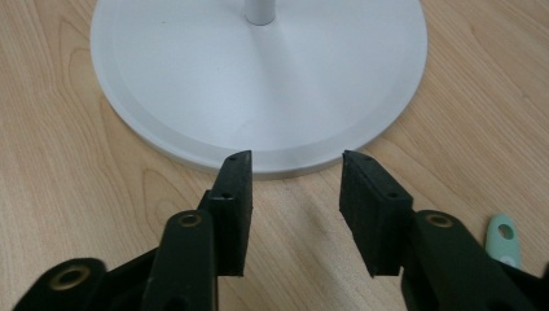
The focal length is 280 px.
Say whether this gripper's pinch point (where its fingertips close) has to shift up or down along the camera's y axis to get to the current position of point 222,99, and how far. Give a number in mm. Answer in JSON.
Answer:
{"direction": "up", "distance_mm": 38}

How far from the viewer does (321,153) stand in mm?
149

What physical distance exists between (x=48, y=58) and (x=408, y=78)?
222 mm

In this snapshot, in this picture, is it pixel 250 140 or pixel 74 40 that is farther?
pixel 74 40

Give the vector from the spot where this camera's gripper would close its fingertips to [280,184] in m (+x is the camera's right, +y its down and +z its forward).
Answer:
(-0.005, 0.009, 0.039)

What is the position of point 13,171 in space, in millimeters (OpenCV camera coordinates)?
(-140, 9, 150)

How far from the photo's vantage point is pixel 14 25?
18.5cm

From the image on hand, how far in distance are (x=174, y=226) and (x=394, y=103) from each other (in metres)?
0.138

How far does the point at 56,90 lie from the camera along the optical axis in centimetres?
16.8

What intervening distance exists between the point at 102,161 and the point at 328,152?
0.122 metres

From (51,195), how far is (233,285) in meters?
0.106

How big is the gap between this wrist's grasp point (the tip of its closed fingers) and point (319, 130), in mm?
49

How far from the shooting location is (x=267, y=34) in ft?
0.574

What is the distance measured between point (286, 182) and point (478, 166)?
109 mm

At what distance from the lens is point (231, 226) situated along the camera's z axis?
74mm

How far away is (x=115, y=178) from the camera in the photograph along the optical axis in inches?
5.91

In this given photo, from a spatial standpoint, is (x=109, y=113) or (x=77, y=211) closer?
(x=77, y=211)

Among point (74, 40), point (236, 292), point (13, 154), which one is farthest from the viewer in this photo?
point (74, 40)

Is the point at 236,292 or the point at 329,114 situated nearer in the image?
the point at 236,292

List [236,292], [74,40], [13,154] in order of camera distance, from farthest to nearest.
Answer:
1. [74,40]
2. [13,154]
3. [236,292]

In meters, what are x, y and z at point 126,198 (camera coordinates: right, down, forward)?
(-0.077, 0.023, 0.147)

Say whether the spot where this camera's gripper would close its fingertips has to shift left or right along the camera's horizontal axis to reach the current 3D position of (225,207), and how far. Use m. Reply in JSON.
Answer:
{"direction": "left", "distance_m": 0.021}

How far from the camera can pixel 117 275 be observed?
62 millimetres

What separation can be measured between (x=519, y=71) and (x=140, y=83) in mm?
237

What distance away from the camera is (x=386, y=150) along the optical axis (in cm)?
16.0

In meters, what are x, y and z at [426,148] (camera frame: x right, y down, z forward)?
(0.087, -0.004, 0.160)

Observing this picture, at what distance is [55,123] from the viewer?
0.525 feet
